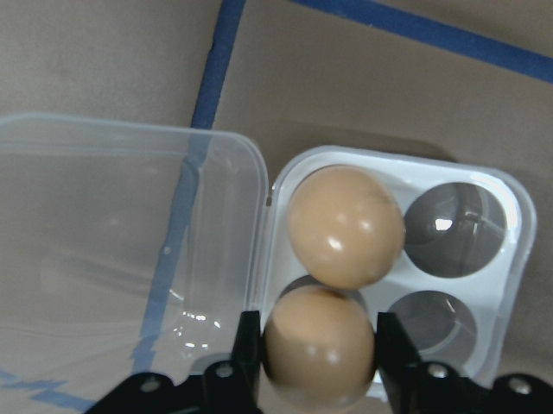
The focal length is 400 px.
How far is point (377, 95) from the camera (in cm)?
18.0
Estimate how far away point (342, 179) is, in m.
0.133
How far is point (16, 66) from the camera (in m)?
0.187
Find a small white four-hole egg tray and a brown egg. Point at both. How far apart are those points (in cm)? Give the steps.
Small white four-hole egg tray: at (486, 292), depth ≈ 16.8 cm
Brown egg: at (346, 228), depth ≈ 12.5 cm
Offset in the image plane ≈ 7.2 cm
Depth offset = 16.8 - 12.5 = 4.3 cm
Straight-line distance = √(offset in the image plane² + depth offset²) = √(7.2² + 4.3²) = 8.4 cm
